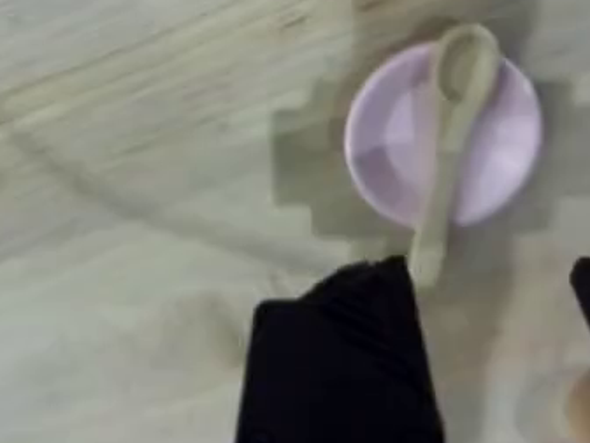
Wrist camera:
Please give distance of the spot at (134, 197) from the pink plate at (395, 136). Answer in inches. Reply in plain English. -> Straight-line distance, the spot at (134, 197) to the pink plate at (395, 136): 4.4 in.
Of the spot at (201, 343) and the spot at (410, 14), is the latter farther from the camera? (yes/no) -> no
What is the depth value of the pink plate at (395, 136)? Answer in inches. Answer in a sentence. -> Looking through the camera, the pink plate at (395, 136) is about 10.2 in away.
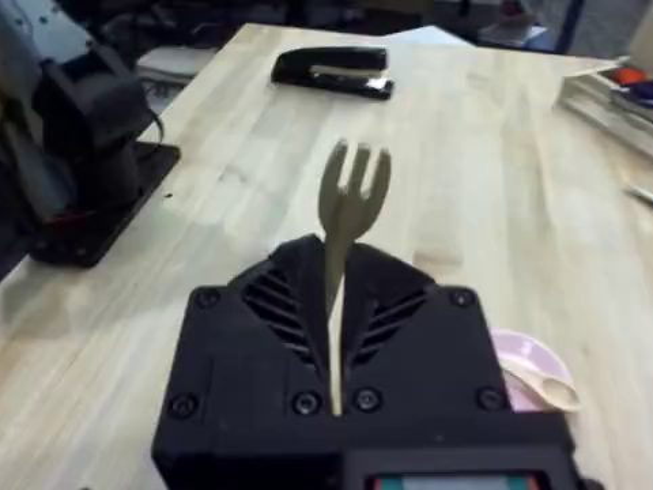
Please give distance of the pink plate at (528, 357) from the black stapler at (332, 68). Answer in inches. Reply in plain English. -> Straight-line distance, the pink plate at (528, 357) to the black stapler at (332, 68): 19.0 in.
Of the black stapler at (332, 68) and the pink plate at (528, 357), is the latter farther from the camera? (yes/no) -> no
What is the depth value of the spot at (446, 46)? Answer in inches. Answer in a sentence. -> Looking through the camera, the spot at (446, 46) is about 34.0 in away.
